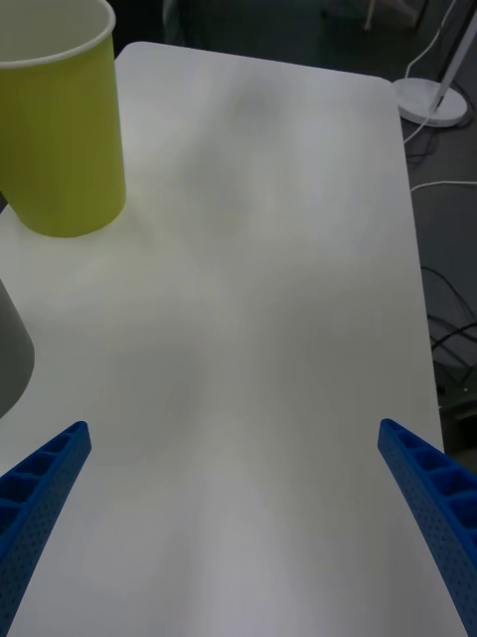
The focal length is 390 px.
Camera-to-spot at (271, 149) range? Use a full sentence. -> In this image, the depth of the spot at (271, 149) is roughly 0.686 m.
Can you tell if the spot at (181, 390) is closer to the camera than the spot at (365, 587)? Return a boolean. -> false
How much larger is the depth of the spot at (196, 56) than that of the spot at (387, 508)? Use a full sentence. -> Compared with the spot at (387, 508), the spot at (196, 56) is farther from the lens by 0.502 m.
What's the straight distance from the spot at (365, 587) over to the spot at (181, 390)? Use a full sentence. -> The spot at (181, 390) lies at a distance from the spot at (365, 587) of about 0.246 m.
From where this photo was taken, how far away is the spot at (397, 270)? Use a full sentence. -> The distance from the camera to the spot at (397, 270) is 0.542 m.
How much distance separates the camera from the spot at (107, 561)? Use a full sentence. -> The camera is separated from the spot at (107, 561) by 0.331 m.
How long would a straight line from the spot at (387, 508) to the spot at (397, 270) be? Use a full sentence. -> The distance separating the spot at (387, 508) and the spot at (397, 270) is roughly 0.313 m.
